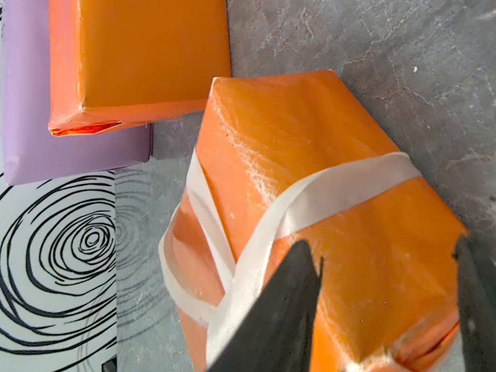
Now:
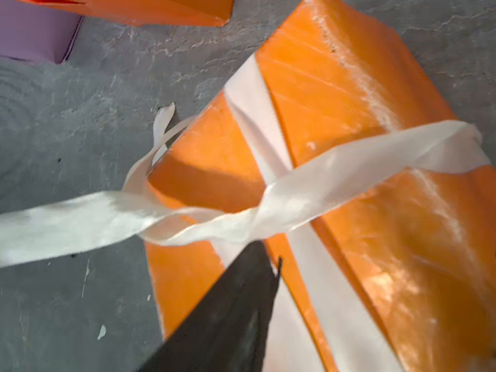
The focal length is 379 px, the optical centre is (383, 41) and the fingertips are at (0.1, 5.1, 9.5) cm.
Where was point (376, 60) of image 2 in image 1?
[263, 130]
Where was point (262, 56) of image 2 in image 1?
[198, 147]
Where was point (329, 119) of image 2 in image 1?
[235, 192]
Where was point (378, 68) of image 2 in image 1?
[261, 138]
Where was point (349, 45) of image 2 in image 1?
[236, 126]
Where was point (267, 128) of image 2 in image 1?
[210, 206]
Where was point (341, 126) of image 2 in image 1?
[241, 197]
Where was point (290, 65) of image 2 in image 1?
[210, 152]
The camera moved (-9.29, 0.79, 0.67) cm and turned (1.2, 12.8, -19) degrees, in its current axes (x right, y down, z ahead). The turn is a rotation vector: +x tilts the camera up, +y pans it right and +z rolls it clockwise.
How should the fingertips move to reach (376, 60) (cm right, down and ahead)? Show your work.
Same point in image 1: (263, 130)
Lens distortion: small
With the camera's turn undone = (263, 130) rotated by (-1.2, -12.8, 19) degrees = (134, 85)
Parallax in x = 134 - 376 = -242 px
Pixels from centre = 134 - 383 = -249 px
Depth = (focal length * move right - pixels from centre * move ahead) / parallax = (379 * (-9.29) - (-249) * 0.67) / (-242) = (-3520.91 - (-166.83)) / (-242) = -3354.08 / (-242) = 13.9 cm
Right of the camera = (x - centre x) * depth / focal length = (376 - 383) * 13.9 / 379 = -0.3 cm
Down from the camera = (y - centre y) * depth / focal length = (60 - 41) * 13.9 / 379 = 0.7 cm
Offset = (right, down, depth) - fingertips = (-0.3, 0.7, 13.9) - (0.1, 5.1, 9.5) = (-0.4, -4.4, 4.4) cm
Between the fingers? no
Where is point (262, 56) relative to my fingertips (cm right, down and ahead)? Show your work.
Same point in image 1: (198, 147)
Lens distortion: small
With the camera's turn undone = (198, 147) rotated by (-1.2, -12.8, 19) degrees = (46, 81)
Parallax in x = 46 - 262 = -216 px
Pixels from centre = 46 - 383 = -337 px
Depth = (focal length * move right - pixels from centre * move ahead) / parallax = (379 * (-9.29) - (-337) * 0.67) / (-216) = (-3520.91 - (-225.79)) / (-216) = -3295.12 / (-216) = 15.3 cm
Right of the camera = (x - centre x) * depth / focal length = (262 - 383) * 15.3 / 379 = -4.9 cm
Down from the camera = (y - centre y) * depth / focal length = (56 - 41) * 15.3 / 379 = 0.6 cm
Offset = (right, down, depth) - fingertips = (-4.9, 0.6, 15.3) - (0.1, 5.1, 9.5) = (-5.0, -4.5, 5.8) cm
Between the fingers? no
